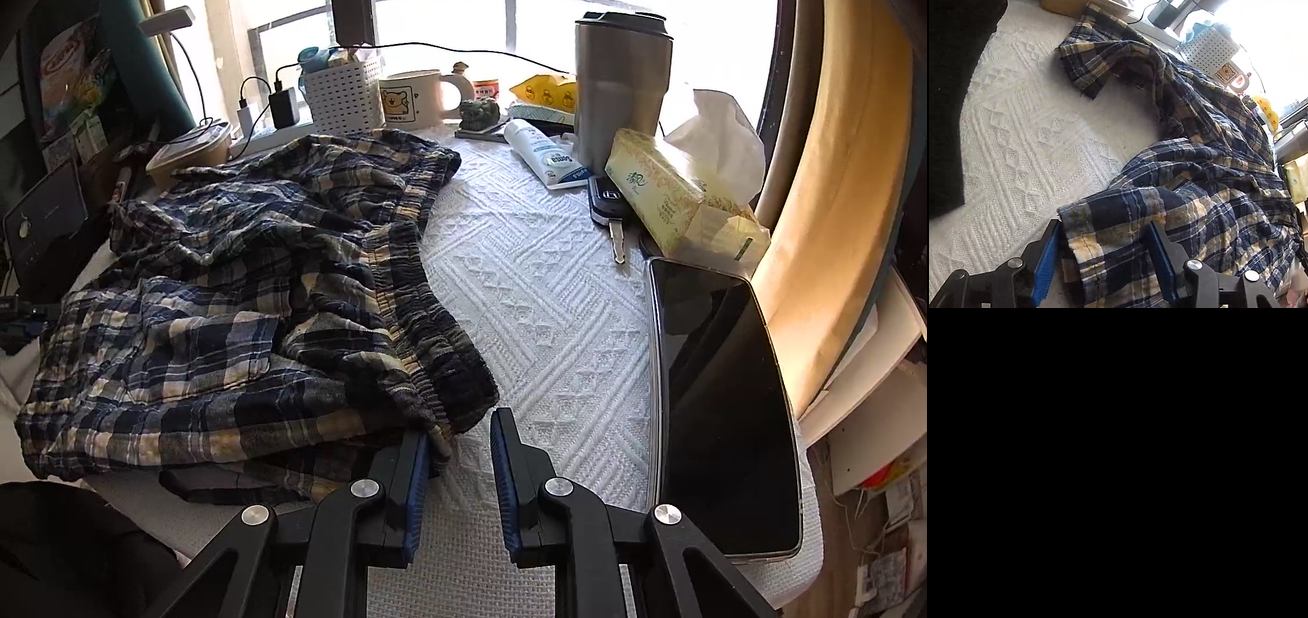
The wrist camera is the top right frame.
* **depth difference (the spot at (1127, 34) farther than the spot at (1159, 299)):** 16.5cm
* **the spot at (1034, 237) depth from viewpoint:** 11.0cm
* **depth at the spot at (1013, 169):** 12.3cm
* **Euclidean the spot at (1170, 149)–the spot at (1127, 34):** 20.1cm
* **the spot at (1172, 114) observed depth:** 21.8cm
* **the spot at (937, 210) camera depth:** 7.8cm
